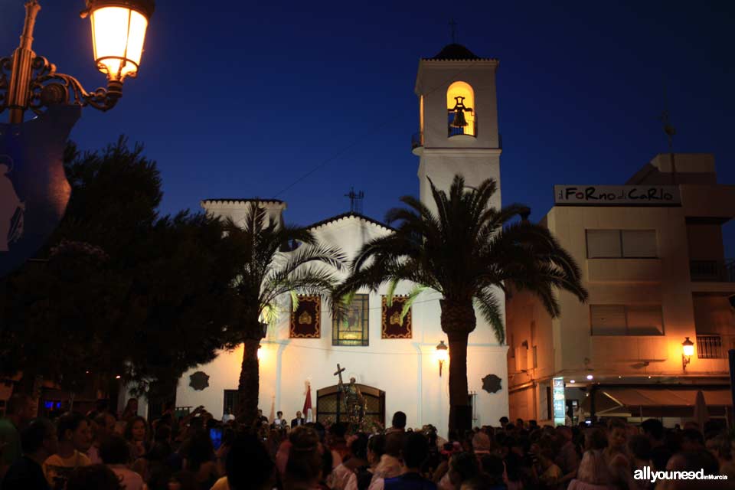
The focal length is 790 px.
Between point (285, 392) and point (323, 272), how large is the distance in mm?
5023

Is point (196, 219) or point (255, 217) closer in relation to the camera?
point (196, 219)

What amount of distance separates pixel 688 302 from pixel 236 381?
59.1ft

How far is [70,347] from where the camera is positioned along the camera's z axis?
14438 mm

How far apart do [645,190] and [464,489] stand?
93.7 feet

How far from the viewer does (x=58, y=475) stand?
20.4 ft

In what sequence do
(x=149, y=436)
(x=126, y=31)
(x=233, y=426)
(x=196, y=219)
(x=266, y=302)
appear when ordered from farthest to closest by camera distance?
1. (x=266, y=302)
2. (x=196, y=219)
3. (x=233, y=426)
4. (x=149, y=436)
5. (x=126, y=31)

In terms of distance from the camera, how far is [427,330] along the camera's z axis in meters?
32.3

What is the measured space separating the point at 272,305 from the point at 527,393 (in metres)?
12.9

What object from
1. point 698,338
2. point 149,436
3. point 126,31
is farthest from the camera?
point 698,338

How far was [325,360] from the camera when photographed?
1249 inches

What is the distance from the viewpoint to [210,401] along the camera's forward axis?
30.9 m

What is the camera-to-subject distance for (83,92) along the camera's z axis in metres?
6.78

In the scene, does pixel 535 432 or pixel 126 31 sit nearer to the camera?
pixel 126 31

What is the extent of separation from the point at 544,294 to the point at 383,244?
492cm

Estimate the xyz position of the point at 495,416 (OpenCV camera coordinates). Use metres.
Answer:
(5.08, 6.77, 31.09)

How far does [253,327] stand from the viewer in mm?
24734

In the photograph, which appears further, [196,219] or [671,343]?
[671,343]

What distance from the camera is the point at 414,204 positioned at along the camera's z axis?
23.3 metres

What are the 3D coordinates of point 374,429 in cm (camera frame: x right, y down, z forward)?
(21, 607, 2591)

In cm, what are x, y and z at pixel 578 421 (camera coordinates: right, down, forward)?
(825, 691, 3073)

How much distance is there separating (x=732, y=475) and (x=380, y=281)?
60.2 feet

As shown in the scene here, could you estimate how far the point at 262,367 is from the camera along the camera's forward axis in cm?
3147
